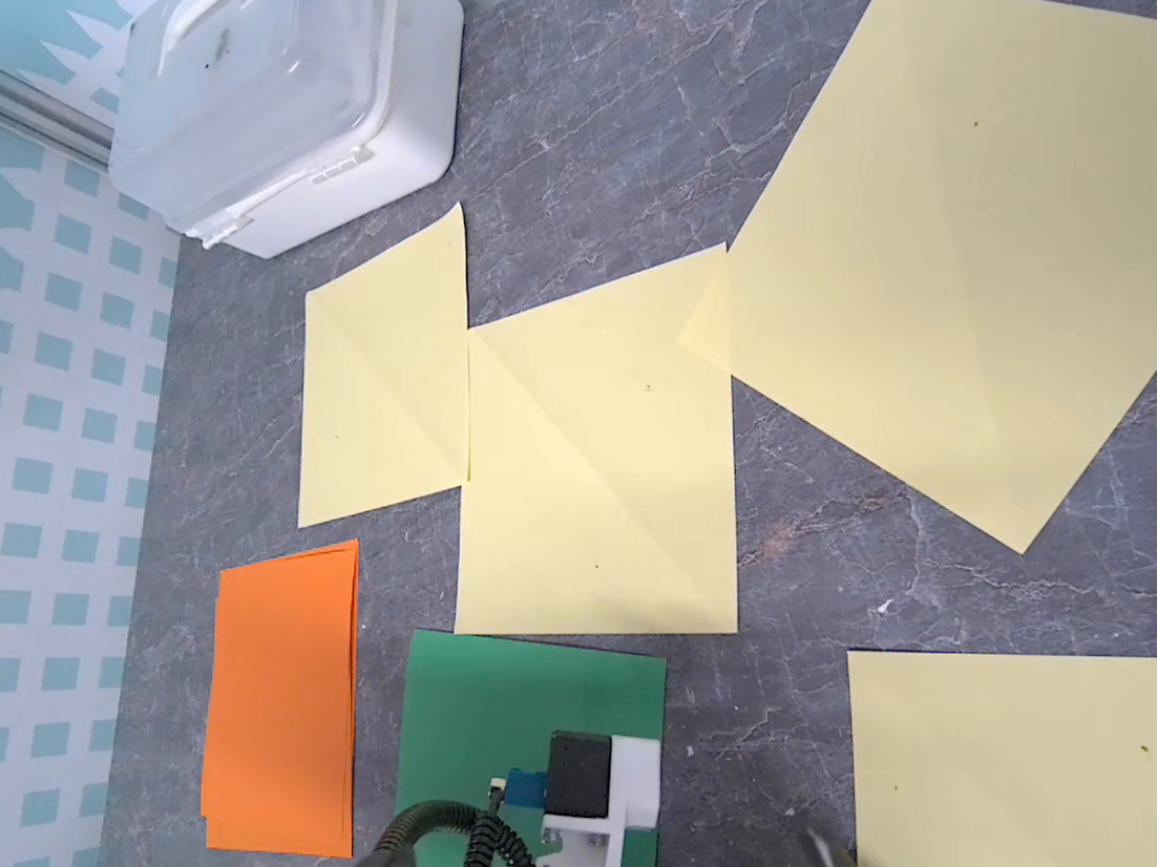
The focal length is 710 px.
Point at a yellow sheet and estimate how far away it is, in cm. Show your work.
Location: (595, 506)
Edge pixels: (593, 289), (596, 632)
Span in the image = √((596 − 593)² + (632 − 289)²) = 343 px
Physical span ≈ 19.0 cm
Depth = focal length × physical span ÷ span in the image = 710 × 19.0 ÷ 343 = 39.3 cm
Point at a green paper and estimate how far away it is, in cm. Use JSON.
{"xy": [490, 694], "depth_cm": 42.4}
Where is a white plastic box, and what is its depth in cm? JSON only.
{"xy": [287, 117], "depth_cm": 46.2}
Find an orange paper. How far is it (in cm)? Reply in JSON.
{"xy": [280, 702], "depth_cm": 54.5}
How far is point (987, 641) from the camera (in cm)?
28.2
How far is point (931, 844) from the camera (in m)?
0.282
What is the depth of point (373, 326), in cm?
54.8
